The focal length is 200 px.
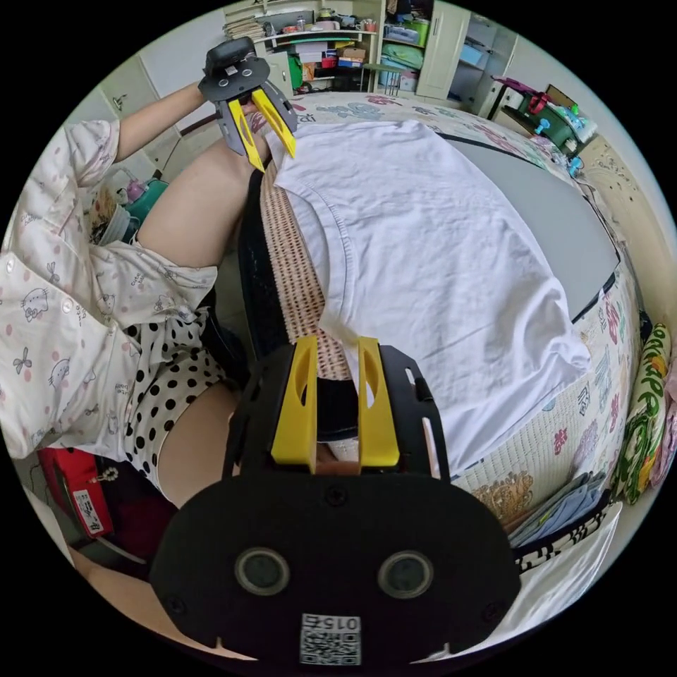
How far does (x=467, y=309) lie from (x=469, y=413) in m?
0.14

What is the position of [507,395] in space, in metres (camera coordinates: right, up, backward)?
(0.239, -0.068, -0.216)

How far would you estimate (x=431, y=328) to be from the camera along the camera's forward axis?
8.74 inches

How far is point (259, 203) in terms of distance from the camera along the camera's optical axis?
29.5 cm

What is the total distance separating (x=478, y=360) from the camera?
0.22 meters

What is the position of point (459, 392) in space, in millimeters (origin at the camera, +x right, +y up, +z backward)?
(150, -56, -217)

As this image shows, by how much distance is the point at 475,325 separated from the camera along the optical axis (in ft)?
0.74

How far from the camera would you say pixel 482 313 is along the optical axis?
0.23 meters

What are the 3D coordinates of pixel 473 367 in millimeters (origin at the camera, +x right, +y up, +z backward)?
(172, -27, -219)

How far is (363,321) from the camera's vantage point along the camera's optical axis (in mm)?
234

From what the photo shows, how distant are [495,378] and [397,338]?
0.15 metres

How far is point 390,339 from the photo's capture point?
0.23 m

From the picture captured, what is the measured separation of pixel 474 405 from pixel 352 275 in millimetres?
229

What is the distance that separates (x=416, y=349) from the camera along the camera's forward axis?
0.22 meters

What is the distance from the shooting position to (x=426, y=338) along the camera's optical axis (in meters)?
0.22
